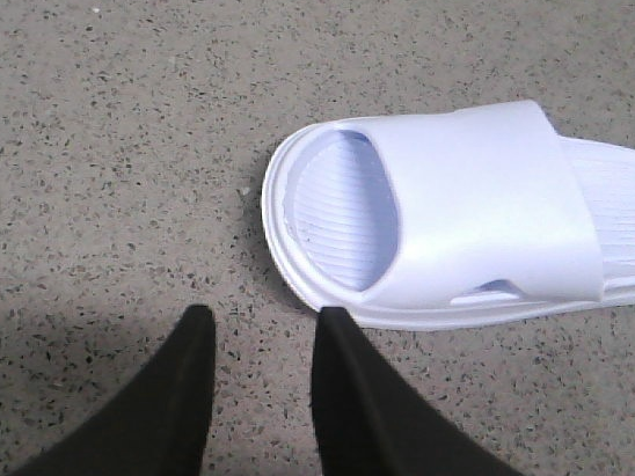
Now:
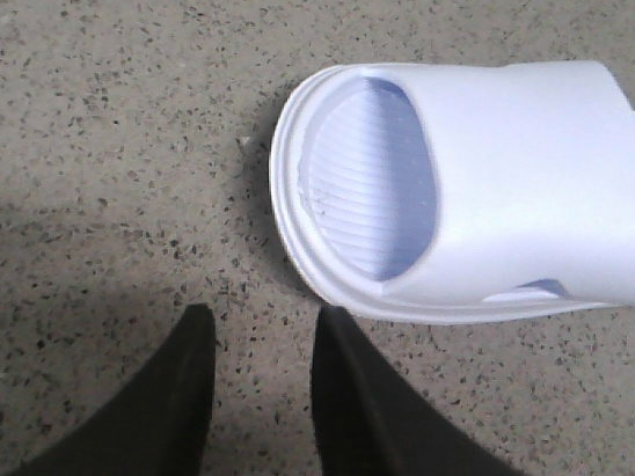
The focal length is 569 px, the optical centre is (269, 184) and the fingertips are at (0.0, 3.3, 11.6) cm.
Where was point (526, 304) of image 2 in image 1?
[493, 305]
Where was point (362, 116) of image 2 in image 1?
[338, 162]
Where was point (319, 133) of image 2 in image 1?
[301, 177]
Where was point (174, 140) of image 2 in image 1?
[186, 194]
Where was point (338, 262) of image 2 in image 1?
[324, 278]
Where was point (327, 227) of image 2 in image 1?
[312, 251]
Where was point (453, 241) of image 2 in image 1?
[414, 252]
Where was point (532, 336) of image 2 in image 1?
[510, 339]
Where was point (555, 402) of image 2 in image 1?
[536, 396]
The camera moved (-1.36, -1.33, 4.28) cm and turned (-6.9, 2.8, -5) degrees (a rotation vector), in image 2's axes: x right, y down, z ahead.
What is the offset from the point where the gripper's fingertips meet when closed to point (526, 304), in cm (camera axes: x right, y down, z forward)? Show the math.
Match in image 1: (493, 305)
Lens distortion: small
With the camera's turn undone = (493, 305) rotated by (6.9, -2.8, 5) degrees = (449, 251)
Parallax in x = 449 - 526 = -77 px
Pixels from centre = 449 - 269 = 180 px
Depth = (focal length * move right - pixels from centre * move ahead) / parallax = (569 * (-1.36) - 180 * 4.28) / (-77) = (-773.84 - 770.4) / (-77) = -1544.24 / (-77) = 20.1 cm
Right of the camera = (x - centre x) * depth / focal length = (526 - 269) * 20.1 / 569 = 9.1 cm
Down from the camera = (y - centre y) * depth / focal length = (304 - 184) * 20.1 / 569 = 4.2 cm
Offset = (right, down, depth) - fingertips = (9.1, 4.2, 20.1) - (0.0, 3.3, 11.6) = (9.1, 0.9, 8.5) cm
If I closed now, would that point be between the fingertips? no
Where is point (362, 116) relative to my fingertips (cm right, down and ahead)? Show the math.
Match in image 1: (338, 162)
Lens distortion: small
With the camera's turn undone = (338, 162) rotated by (6.9, -2.8, 5) degrees = (315, 98)
Parallax in x = 315 - 362 = -47 px
Pixels from centre = 315 - 269 = 46 px
Depth = (focal length * move right - pixels from centre * move ahead) / parallax = (569 * (-1.36) - 46 * 4.28) / (-47) = (-773.84 - 196.88) / (-47) = -970.72 / (-47) = 20.7 cm
Right of the camera = (x - centre x) * depth / focal length = (362 - 269) * 20.7 / 569 = 3.4 cm
Down from the camera = (y - centre y) * depth / focal length = (116 - 184) * 20.7 / 569 = -2.5 cm
Offset = (right, down, depth) - fingertips = (3.4, -2.5, 20.7) - (0.0, 3.3, 11.6) = (3.4, -5.8, 9.1) cm
If I closed now, would that point be between the fingertips? no
